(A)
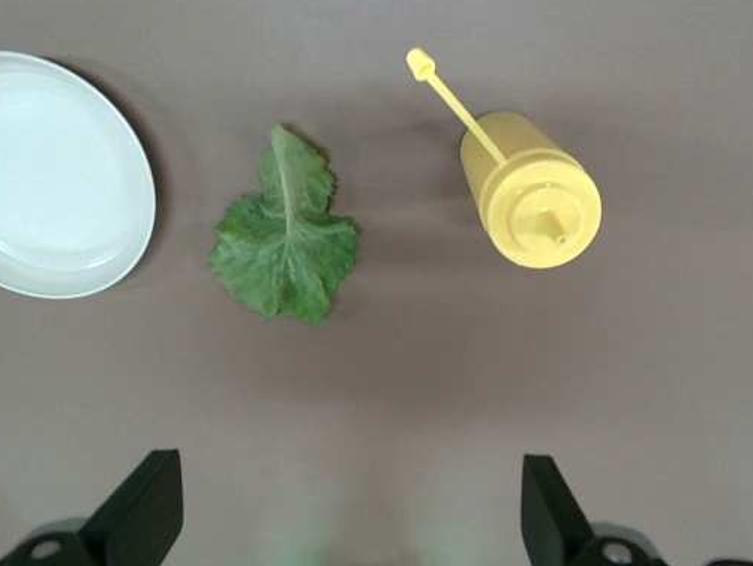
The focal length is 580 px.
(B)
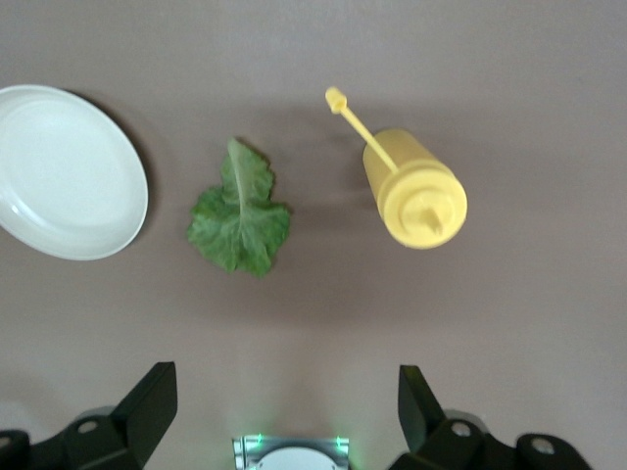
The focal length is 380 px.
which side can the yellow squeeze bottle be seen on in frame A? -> right
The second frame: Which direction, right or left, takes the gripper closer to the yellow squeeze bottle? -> right
